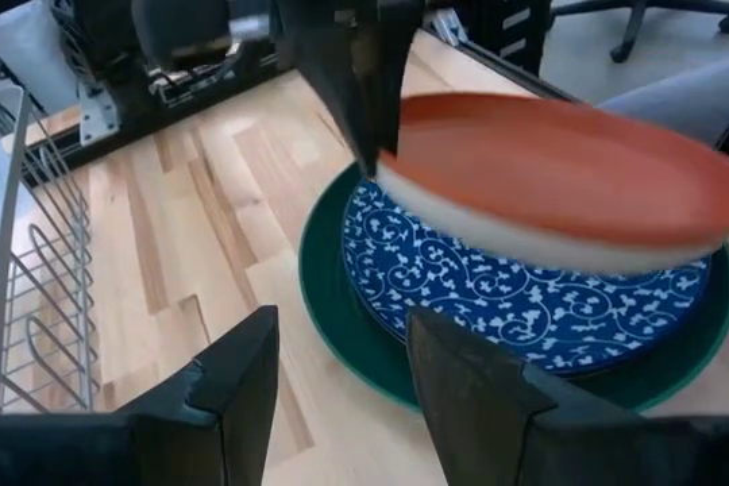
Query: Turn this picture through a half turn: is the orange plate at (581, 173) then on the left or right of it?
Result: Left
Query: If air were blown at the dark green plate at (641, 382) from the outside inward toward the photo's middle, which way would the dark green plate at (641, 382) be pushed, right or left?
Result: Left
